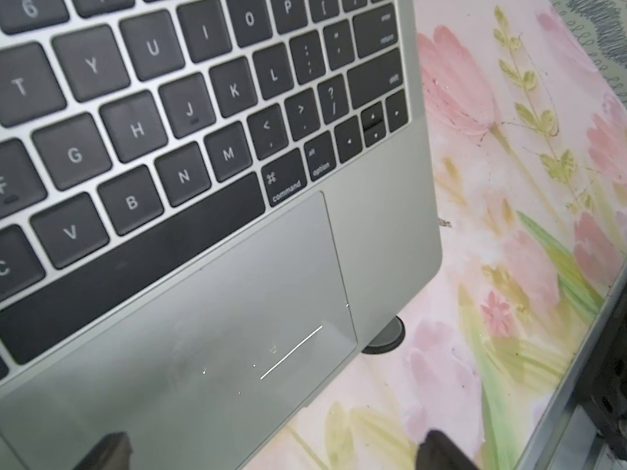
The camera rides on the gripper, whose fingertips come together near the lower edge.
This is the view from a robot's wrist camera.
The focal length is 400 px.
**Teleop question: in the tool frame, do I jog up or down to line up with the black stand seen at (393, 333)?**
down

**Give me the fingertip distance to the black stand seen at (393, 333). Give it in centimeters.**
13.8

